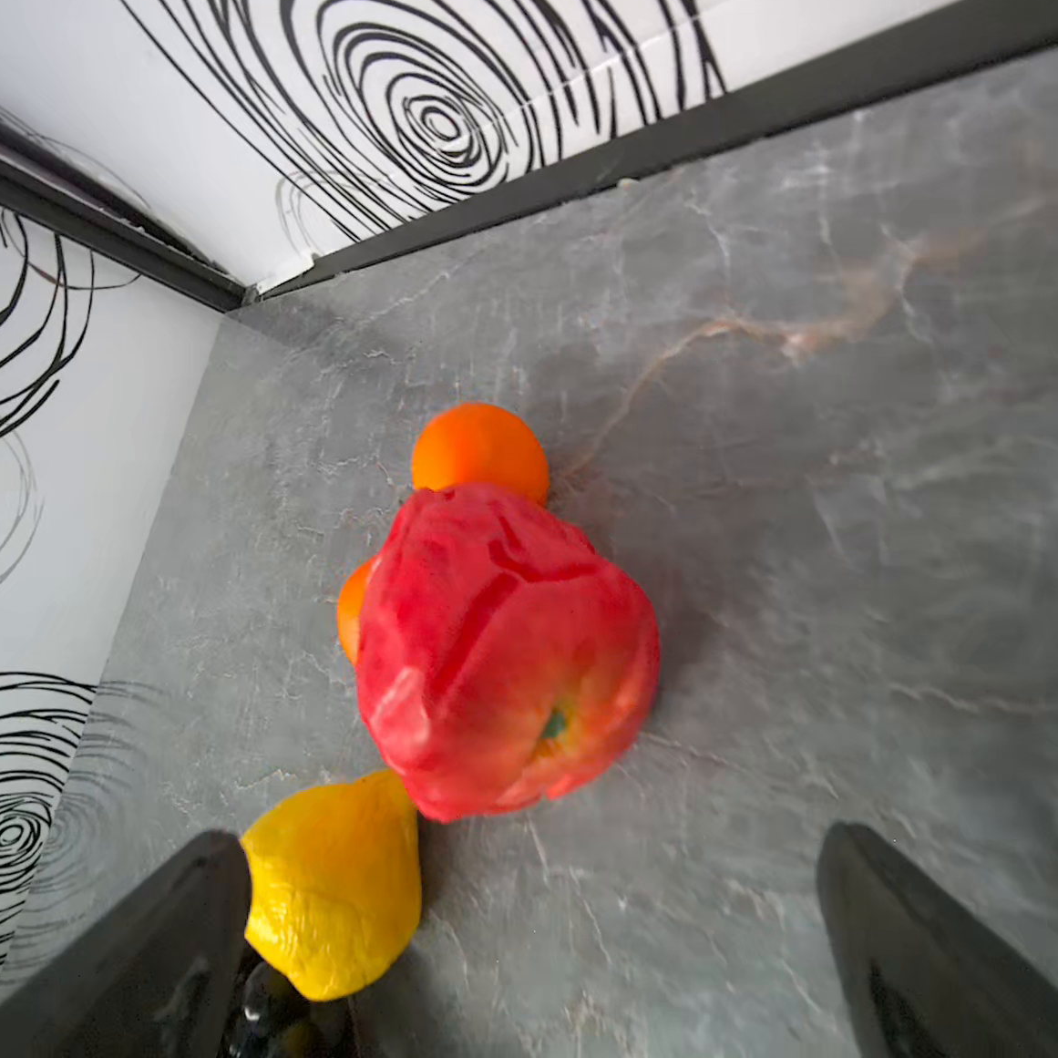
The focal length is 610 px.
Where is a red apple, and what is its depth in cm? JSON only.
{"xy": [510, 634], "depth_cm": 12.1}
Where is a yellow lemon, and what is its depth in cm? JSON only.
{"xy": [334, 915], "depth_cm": 16.5}
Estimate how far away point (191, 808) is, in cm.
34.7
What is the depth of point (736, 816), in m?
0.135
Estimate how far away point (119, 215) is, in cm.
57.8
